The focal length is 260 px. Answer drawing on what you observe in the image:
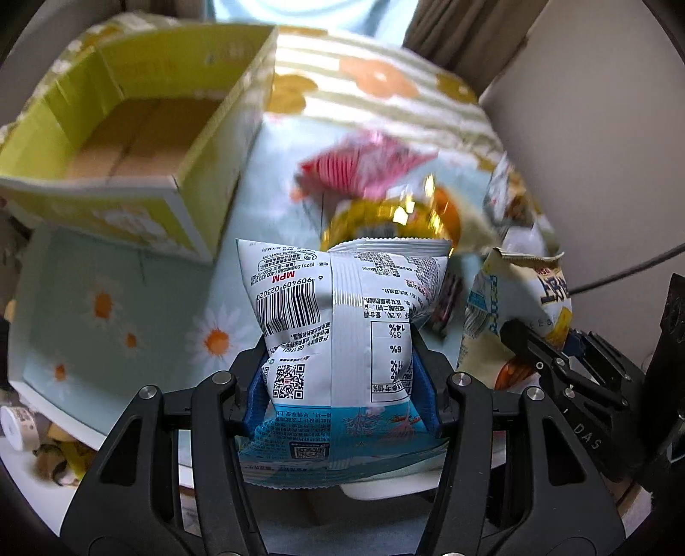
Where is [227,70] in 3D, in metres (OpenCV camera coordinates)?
(-0.147, -0.247, 0.250)

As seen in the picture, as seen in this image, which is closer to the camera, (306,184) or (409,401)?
(409,401)

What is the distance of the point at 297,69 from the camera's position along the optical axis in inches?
26.15

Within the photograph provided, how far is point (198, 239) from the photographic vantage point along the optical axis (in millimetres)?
179

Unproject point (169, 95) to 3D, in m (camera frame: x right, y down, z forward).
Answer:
(-0.254, -0.246, 0.268)

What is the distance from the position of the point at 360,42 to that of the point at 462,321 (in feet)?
3.69

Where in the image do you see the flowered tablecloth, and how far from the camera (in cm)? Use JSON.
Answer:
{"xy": [119, 308], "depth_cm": 18.1}

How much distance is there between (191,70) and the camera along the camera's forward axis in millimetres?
239

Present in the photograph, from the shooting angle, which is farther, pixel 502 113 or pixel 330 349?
pixel 502 113

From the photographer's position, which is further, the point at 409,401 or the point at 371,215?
the point at 371,215

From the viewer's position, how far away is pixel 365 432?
7.0 cm

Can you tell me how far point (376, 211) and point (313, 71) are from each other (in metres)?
0.75

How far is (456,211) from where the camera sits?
232 millimetres

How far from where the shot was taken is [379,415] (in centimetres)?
7.0

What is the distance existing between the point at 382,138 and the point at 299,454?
26.7 centimetres

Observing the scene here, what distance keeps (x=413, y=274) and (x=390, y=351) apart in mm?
34

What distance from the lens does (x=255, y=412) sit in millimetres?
66

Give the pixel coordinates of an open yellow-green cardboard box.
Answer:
(128, 127)

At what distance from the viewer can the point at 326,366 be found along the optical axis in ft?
0.23
